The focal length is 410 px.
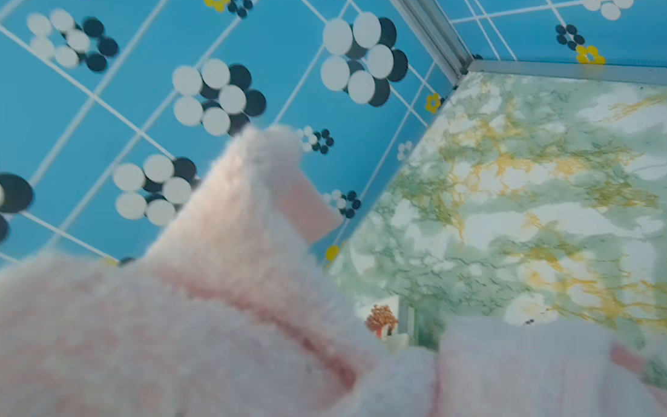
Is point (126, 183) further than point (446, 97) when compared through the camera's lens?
No

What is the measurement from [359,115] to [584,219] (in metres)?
0.360

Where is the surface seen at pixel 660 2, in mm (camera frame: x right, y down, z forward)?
(292, -171, 348)

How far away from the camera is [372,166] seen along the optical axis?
0.662 metres

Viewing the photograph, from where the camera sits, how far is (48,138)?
48.2 centimetres

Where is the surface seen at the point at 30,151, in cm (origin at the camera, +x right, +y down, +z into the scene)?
(-33.3, -5.8, 47.9)

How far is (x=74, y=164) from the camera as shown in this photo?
1.634 feet

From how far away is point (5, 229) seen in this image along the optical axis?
492mm

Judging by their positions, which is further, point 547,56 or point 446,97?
point 446,97

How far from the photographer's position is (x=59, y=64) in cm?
46.7

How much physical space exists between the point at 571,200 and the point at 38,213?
583mm

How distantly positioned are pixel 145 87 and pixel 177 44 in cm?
6.1

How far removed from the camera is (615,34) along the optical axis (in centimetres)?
40.9

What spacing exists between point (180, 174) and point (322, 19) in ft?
0.892

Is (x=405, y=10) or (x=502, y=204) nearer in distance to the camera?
(x=502, y=204)

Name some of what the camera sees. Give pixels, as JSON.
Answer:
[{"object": "towel", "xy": [206, 405]}]

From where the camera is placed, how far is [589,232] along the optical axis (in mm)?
346

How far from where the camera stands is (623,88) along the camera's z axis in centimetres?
40.5
